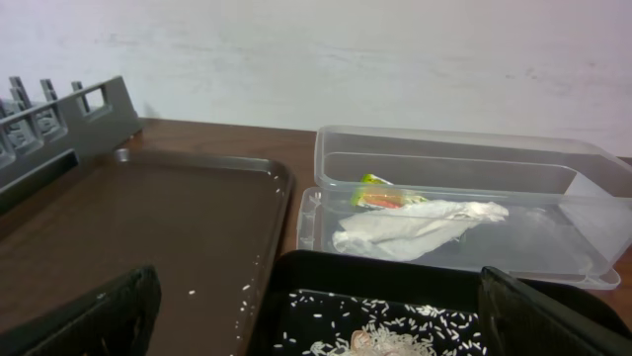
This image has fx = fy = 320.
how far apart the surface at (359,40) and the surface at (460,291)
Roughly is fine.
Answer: 42 centimeters.
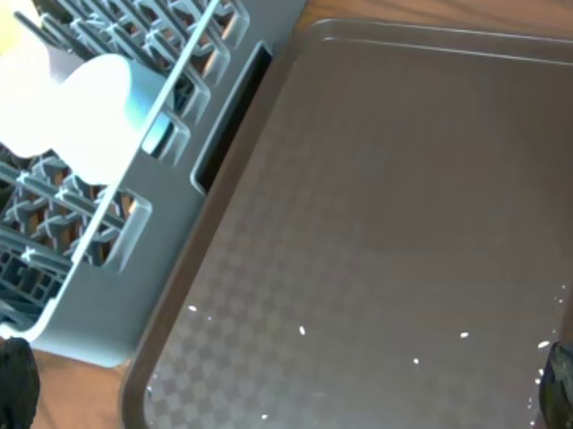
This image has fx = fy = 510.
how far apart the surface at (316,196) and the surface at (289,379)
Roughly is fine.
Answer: 14 centimeters.
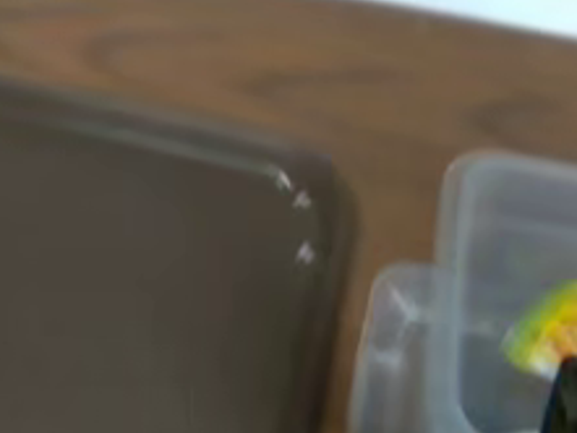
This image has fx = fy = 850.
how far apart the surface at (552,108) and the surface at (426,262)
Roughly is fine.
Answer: 15 centimeters.
